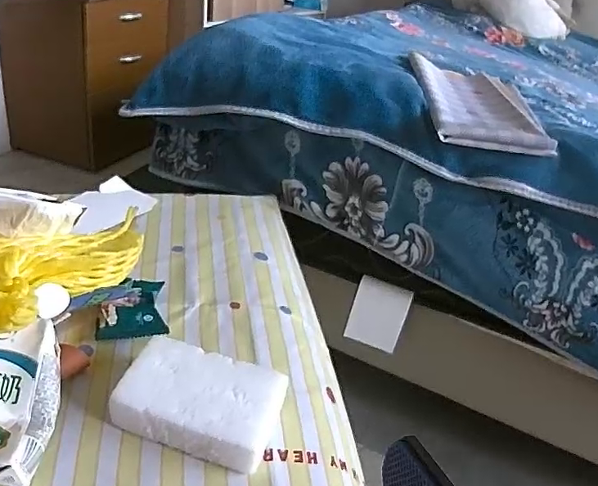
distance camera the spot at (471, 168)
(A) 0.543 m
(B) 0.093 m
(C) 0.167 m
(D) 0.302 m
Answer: (A)
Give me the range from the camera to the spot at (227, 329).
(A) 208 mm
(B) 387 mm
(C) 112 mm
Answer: (B)
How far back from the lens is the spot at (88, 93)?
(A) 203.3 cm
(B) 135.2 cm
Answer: (B)
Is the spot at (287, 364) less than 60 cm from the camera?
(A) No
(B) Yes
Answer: (B)
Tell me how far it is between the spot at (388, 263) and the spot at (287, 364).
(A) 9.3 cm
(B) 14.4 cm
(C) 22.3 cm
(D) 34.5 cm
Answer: (D)
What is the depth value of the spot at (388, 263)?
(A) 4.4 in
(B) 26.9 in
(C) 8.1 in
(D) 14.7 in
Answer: (B)
